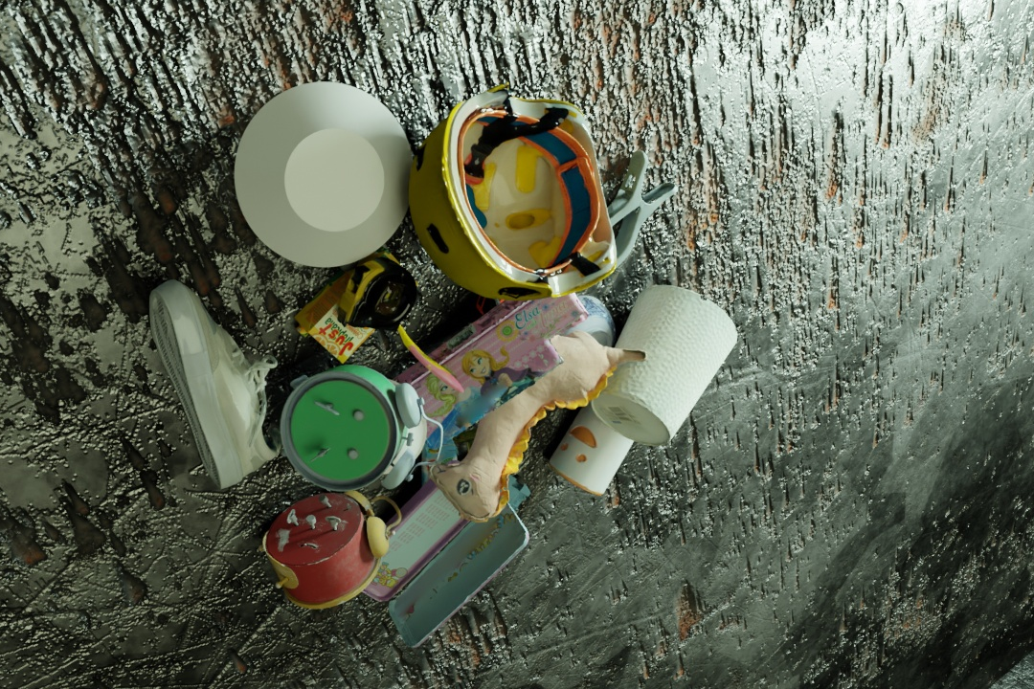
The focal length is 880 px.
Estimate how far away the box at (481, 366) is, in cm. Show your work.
Endpoints: (423, 408), (579, 298)
True size ≈ 21.0 cm
Size in the image = √((579 − 423)² + (408 − 298)²) = 191 px
Depth = focal length × true size ÷ size in the image = 880 × 21.0 ÷ 191 = 96.8 cm
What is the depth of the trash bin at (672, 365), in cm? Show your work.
Endpoints: (702, 297), (613, 430)
True size ≈ 19.8 cm
Size in the image = √((702 − 613)² + (430 − 297)²) = 160 px
Depth = focal length × true size ÷ size in the image = 880 × 19.8 ÷ 160 = 108.9 cm
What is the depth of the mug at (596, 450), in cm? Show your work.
Endpoints: (607, 425), (571, 484)
True size ≈ 9.1 cm
Size in the image = √((607 − 571)² + (484 − 425)²) = 69 px
Depth = focal length × true size ÷ size in the image = 880 × 9.1 ÷ 69 = 116.1 cm
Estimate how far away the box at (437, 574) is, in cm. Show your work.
Endpoints: (390, 617), (528, 488)
True size ≈ 22.8 cm
Size in the image = √((528 − 390)² + (617 − 488)²) = 189 px
Depth = focal length × true size ÷ size in the image = 880 × 22.8 ÷ 189 = 106.2 cm
